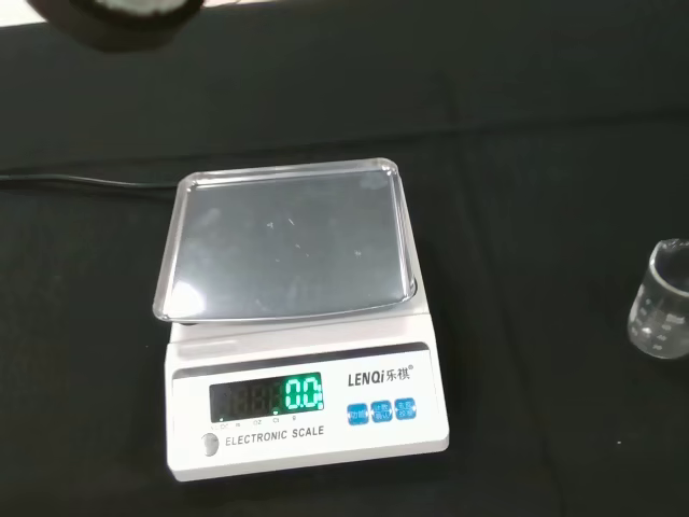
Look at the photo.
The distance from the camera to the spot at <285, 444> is 17.0 in.
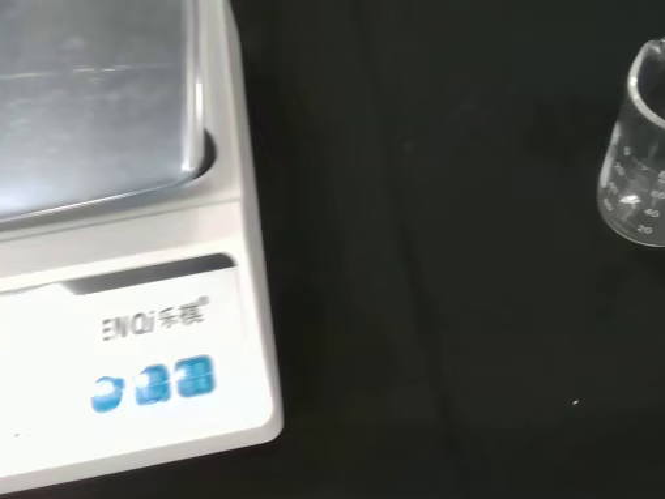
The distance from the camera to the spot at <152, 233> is 11.9 in.
